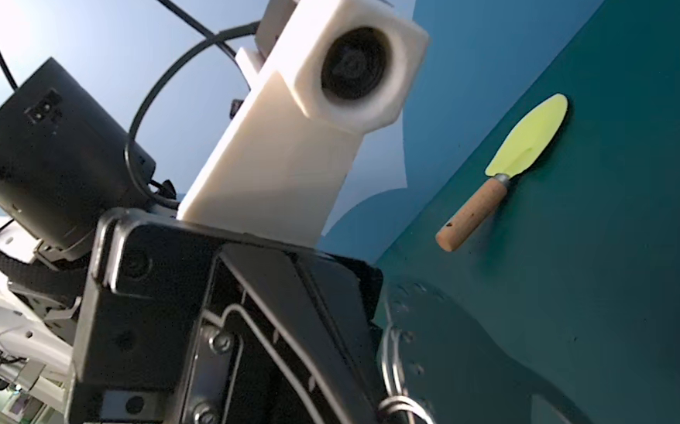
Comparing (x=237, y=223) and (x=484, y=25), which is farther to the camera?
(x=484, y=25)

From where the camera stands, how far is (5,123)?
0.584 feet

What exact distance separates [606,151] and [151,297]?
41.7cm

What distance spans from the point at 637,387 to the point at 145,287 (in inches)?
10.99

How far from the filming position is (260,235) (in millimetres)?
164

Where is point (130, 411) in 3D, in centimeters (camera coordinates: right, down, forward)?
(-6.2, 5.5, 14.4)

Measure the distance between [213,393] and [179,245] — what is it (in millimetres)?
38

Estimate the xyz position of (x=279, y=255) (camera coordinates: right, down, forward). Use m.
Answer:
(-0.018, 0.012, 0.146)

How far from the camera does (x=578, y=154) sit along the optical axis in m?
0.482

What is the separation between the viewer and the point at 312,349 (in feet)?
0.397

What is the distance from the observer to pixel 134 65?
0.652m

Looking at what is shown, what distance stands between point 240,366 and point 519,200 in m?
0.428

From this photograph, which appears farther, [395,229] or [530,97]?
[395,229]

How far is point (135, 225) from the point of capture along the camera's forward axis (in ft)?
0.427

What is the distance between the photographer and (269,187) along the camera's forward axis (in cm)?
15.8

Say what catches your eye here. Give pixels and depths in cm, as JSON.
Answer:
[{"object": "wooden handle", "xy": [472, 216], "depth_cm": 51.1}]

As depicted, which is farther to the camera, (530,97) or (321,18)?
(530,97)

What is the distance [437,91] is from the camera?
681 mm
